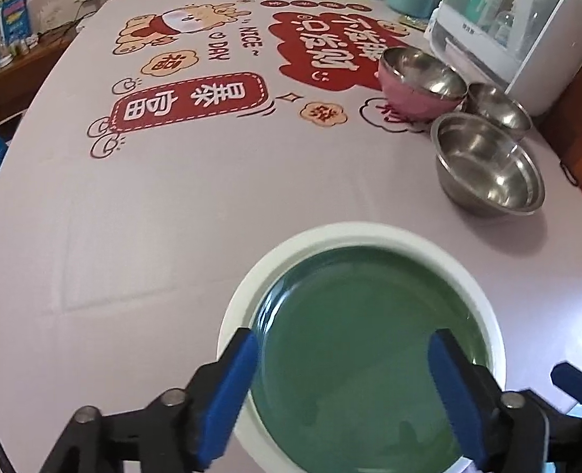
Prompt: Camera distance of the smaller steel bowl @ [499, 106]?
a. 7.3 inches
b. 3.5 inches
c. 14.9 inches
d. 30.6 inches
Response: c

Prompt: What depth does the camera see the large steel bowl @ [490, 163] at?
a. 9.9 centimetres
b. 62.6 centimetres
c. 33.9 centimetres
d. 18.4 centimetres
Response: c

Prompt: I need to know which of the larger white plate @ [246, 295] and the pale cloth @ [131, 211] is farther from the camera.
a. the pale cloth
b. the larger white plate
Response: a

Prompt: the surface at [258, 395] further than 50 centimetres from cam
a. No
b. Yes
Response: a

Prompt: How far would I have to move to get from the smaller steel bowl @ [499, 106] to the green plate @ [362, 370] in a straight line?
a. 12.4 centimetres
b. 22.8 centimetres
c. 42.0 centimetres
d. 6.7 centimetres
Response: c

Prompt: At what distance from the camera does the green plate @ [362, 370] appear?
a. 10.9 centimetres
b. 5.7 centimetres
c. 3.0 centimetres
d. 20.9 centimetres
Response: d

